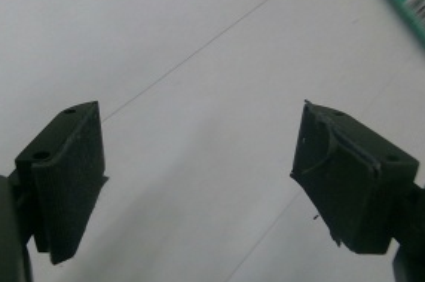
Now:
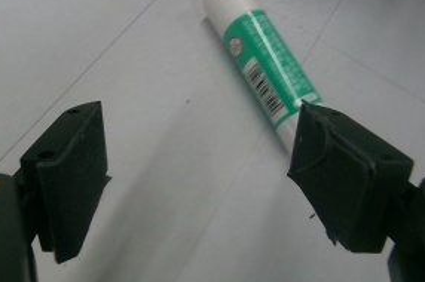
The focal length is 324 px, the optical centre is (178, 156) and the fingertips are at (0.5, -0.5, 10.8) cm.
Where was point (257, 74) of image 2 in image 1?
[420, 2]
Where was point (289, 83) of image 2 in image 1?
out of view
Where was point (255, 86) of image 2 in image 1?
[415, 13]
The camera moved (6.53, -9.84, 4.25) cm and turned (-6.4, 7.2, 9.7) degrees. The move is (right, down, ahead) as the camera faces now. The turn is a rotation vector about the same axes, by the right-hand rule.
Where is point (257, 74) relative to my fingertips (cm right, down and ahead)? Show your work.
Match in image 1: (420, 2)
Lens distortion: small
Corrected for the turn = (420, 2) rotated by (6.4, -7.2, -9.7) degrees = (344, -66)
Disparity in y = -66 − 74 = -140 px
Pixels from centre = -66 − 156 = -222 px
Depth = (focal length × move down − pixels from centre × move ahead) / disparity = (324 × (-9.84) − (-222) × 4.25) / (-140) = (-3188.16 − (-943.5)) / (-140) = -2244.66 / (-140) = 16.0 cm
Right of the camera = (x − centre x) × depth / focal length = (257 − 178) × 16.0 / 324 = 3.9 cm
Down from the camera = (y − centre y) × depth / focal length = (74 − 156) × 16.0 / 324 = -4.0 cm
Offset = (right, down, depth) − fingertips = (3.9, -4.0, 16.0) − (0.5, -0.5, 10.8) = (3.4, -3.5, 5.2) cm
Between the fingers? no
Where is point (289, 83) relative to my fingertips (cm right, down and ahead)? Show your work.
Match in image 1: out of view, so can't triangulate
Depth by eye ≈ 14.7 cm
Right of the camera = (x − centre x) × depth / focal length = (289 − 178) × 14.7 / 324 = 5.0 cm
Down from the camera = (y − centre y) × depth / focal length = (83 − 156) × 14.7 / 324 = -3.3 cm
Offset = (right, down, depth) − fingertips = (5.0, -3.3, 14.7) − (0.5, -0.5, 10.8) = (4.5, -2.8, 3.9) cm
Between the fingers? no
